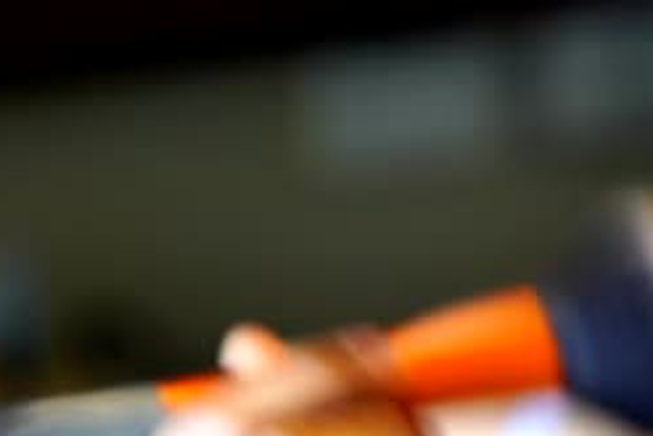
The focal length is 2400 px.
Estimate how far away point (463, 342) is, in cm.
46.4
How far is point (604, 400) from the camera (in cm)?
48.7
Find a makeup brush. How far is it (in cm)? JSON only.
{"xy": [463, 350], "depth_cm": 46.4}
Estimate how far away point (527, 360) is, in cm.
46.9
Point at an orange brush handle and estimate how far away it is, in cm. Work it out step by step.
Pixel: (448, 355)
Edge pixels: (157, 392), (553, 339)
Apparent span = √((553 − 157)² + (392 − 339)²) = 400 px
Actual span ≈ 7.8 cm
Distance = focal length × actual span / apparent span = 2400 × 7.8 / 400 = 46.8 cm
